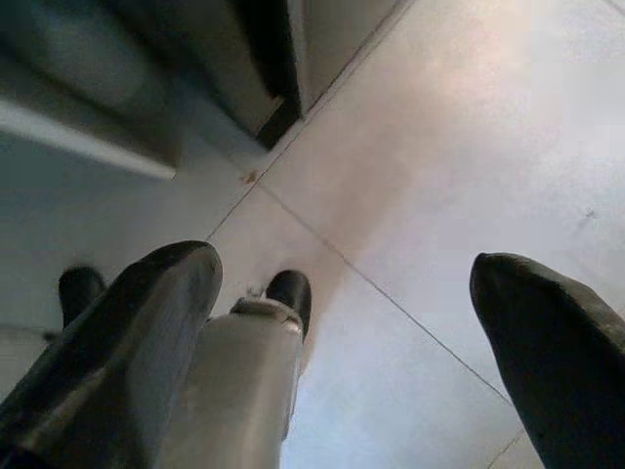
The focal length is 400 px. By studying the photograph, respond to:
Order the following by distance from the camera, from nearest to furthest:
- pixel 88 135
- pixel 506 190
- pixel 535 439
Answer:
1. pixel 535 439
2. pixel 88 135
3. pixel 506 190

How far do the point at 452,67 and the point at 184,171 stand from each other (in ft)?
1.496

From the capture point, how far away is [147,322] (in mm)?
65

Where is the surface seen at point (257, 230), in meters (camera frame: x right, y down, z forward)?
(-0.089, 0.000, 0.633)

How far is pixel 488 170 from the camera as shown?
0.620 metres

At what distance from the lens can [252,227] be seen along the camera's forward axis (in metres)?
0.633

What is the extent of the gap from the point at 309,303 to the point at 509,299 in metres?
0.541

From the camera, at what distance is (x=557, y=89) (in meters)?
0.619

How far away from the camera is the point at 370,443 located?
0.631 meters

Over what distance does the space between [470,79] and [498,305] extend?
623mm

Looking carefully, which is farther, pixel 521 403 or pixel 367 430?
pixel 367 430

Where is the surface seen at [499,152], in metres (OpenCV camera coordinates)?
(0.293, -0.121, 0.620)

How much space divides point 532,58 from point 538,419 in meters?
0.693

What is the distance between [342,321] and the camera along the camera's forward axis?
62.9 cm

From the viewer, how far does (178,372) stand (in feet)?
0.266

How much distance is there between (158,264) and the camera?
3.11 inches

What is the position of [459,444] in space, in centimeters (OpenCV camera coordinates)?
(23.3, 34.1, 62.7)

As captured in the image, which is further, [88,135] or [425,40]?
[425,40]

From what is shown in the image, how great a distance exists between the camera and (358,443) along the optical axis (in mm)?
631

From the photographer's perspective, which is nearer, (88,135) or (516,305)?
(516,305)

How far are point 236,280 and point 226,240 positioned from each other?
0.066 metres

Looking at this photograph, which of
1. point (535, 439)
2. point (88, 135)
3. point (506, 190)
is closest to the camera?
point (535, 439)

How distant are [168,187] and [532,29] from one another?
2.055 ft
